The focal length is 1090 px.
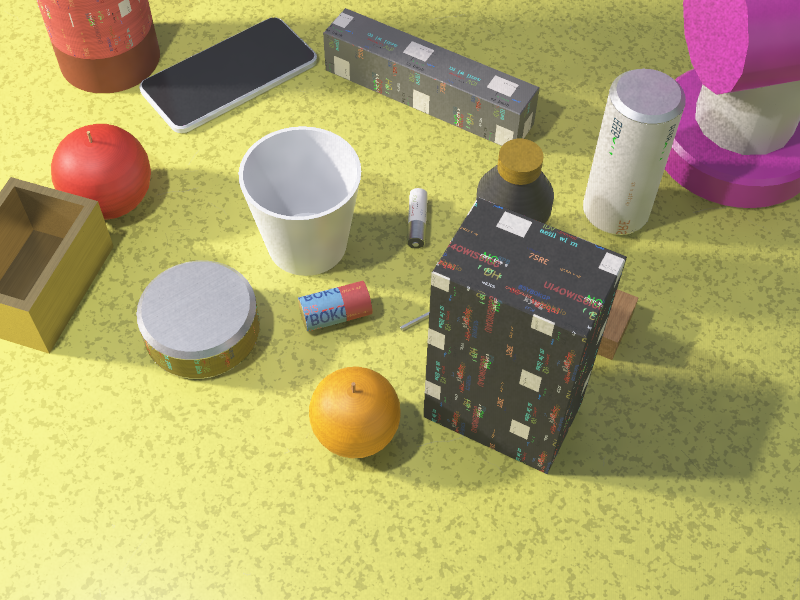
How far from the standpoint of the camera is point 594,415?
767 mm

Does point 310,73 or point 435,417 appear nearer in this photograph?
point 435,417

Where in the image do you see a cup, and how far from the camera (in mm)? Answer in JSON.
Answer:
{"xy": [300, 189], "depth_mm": 843}

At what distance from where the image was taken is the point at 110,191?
32.04 inches

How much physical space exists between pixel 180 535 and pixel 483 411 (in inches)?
8.48

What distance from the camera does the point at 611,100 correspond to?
29.88 inches

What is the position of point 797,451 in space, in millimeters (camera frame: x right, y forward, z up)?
(276, 753, -105)

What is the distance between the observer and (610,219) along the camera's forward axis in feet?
2.752

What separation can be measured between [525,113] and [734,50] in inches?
7.14

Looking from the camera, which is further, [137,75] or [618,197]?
[137,75]

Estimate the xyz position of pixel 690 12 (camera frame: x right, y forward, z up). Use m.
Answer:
(0.218, 0.815, 0.216)

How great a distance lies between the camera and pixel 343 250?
2.733ft

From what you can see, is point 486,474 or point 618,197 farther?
point 618,197

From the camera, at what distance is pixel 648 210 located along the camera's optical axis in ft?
2.756

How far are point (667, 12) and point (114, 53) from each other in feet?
1.632

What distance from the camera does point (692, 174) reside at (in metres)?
0.863

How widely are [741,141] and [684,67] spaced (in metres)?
0.140

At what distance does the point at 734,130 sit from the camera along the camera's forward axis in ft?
2.766
